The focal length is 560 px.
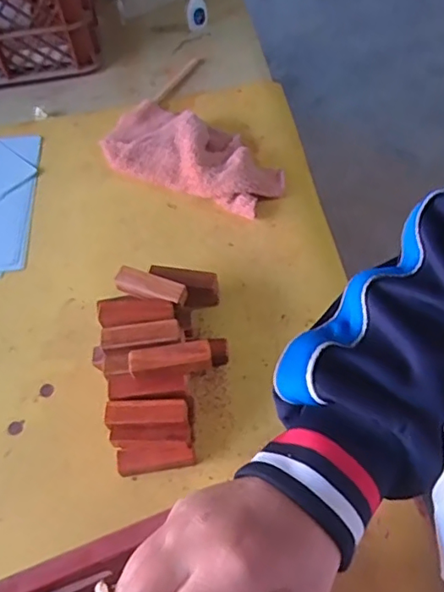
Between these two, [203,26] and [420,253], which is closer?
[420,253]

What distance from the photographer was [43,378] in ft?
2.052

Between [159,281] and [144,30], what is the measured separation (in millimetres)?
525

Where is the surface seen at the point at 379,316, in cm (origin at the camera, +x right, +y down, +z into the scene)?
(8.5, 1.1, 29.8)

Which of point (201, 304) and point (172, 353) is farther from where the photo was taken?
point (201, 304)

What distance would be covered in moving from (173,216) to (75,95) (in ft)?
0.950

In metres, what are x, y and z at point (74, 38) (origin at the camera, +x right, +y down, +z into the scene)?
(-0.220, -0.383, 0.847)

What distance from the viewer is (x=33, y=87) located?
87.5 cm

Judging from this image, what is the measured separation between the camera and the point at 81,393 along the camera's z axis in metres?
0.609

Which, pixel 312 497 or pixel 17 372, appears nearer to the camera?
pixel 312 497

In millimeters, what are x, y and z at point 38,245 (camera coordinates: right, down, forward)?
(-233, -64, 716)

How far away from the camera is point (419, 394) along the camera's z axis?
10.50 inches

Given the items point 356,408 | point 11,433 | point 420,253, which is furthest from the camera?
point 11,433

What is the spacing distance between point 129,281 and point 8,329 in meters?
0.175

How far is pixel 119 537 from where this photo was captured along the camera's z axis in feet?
1.190

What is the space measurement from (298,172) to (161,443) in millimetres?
401

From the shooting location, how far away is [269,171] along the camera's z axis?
2.416 feet

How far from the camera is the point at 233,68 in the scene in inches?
35.54

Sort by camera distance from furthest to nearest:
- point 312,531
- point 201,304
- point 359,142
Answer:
1. point 359,142
2. point 201,304
3. point 312,531

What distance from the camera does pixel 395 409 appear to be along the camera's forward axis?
263 mm

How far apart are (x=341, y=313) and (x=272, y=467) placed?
11.0cm

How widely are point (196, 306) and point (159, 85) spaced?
398mm

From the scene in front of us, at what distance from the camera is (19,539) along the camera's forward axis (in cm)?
54.4
